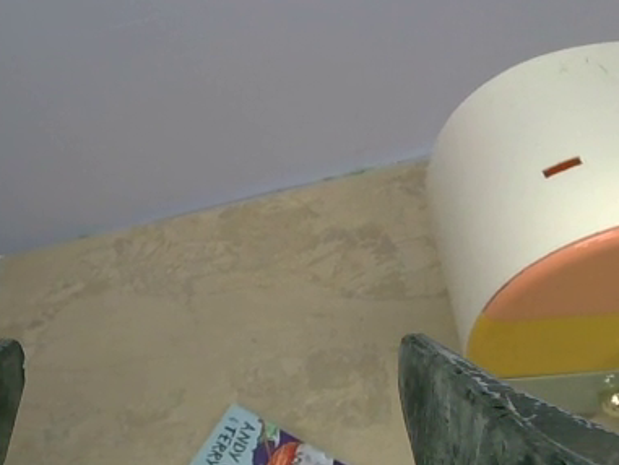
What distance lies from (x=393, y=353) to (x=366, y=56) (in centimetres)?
29.9

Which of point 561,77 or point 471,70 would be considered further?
point 471,70

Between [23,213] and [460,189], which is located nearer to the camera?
[460,189]

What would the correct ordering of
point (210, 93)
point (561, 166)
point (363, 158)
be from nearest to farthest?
point (561, 166) → point (210, 93) → point (363, 158)

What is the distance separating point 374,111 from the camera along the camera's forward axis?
71.4 cm

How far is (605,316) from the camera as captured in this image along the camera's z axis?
41.7 centimetres

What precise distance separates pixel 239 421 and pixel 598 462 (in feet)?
1.65

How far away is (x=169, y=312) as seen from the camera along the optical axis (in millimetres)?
648

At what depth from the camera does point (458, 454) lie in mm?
111

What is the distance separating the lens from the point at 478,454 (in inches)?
4.04

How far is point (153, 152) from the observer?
2.214ft

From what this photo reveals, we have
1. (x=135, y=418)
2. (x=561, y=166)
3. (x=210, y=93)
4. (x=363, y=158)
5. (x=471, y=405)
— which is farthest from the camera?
(x=363, y=158)

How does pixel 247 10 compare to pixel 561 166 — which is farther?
pixel 247 10

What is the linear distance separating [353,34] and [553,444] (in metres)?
0.59

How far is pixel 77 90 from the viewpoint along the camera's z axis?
1.960 feet

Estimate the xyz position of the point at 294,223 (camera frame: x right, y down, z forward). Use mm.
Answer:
(-18, -10, 714)

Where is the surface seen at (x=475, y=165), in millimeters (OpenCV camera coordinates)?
(117, -48, 466)

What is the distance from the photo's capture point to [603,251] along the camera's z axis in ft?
1.22

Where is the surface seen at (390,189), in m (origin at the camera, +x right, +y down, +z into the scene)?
(0.091, -0.049, 0.736)

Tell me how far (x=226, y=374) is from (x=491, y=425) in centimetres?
52.4

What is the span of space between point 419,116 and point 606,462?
0.68m

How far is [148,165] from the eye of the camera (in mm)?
686

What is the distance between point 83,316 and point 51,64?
0.854 ft
